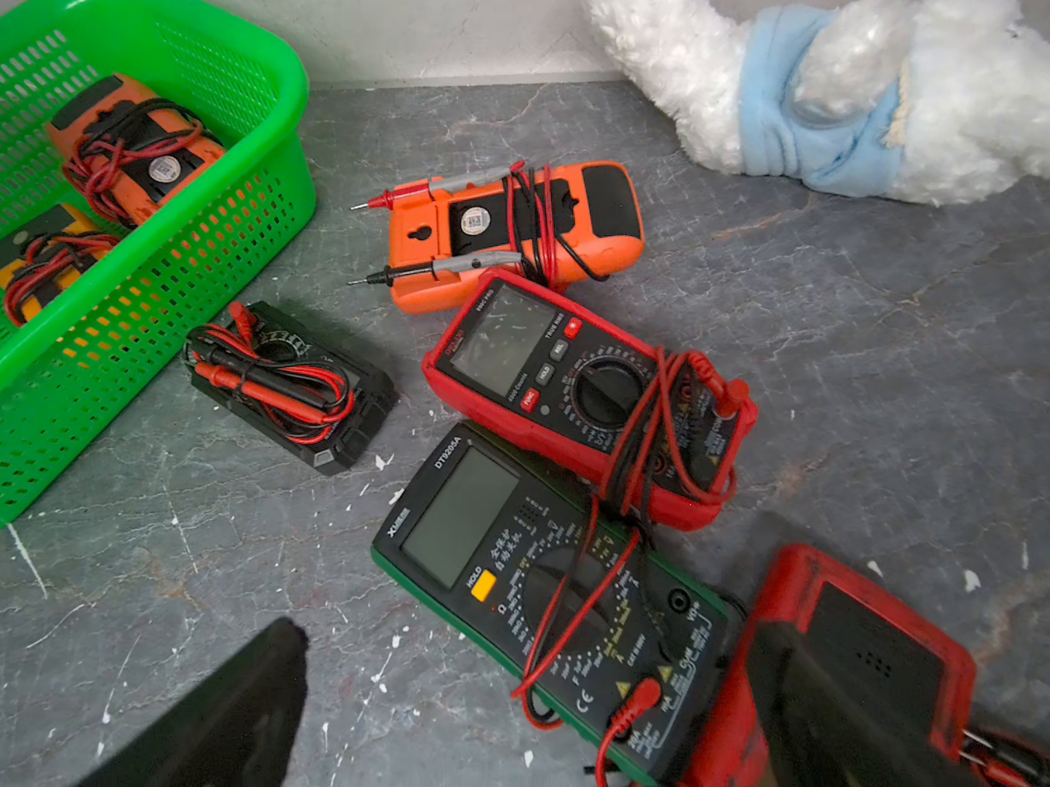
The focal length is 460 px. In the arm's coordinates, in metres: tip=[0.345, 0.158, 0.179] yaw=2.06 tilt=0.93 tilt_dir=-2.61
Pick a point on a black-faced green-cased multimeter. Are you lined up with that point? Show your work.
Black-faced green-cased multimeter: at (543, 583)
Where the gripper would land if lowered vertically: (555, 630)
Gap right in the picture ~ -0.006 m
Gap up in the picture ~ 0.018 m
Picture right, in the arm's axes = (cos(yaw), sin(yaw)) = (cos(2.06), sin(2.06)) = (-0.470, 0.883)
Picture up, in the arm's axes = (-sin(yaw), cos(yaw)) = (-0.883, -0.470)
Move = gap right * picture right + gap up * picture up = -0.006 * (-0.470, 0.883) + 0.018 * (-0.883, -0.470) = (-0.013, -0.014) m
Goal = tip + move = (0.345, 0.158) + (-0.013, -0.014) = (0.332, 0.144) m
Length of the move = sqrt((-0.013)**2 + (-0.014)**2) = 0.019 m
Lined up (within 0.02 m)? 0.019 < 0.02, so yes
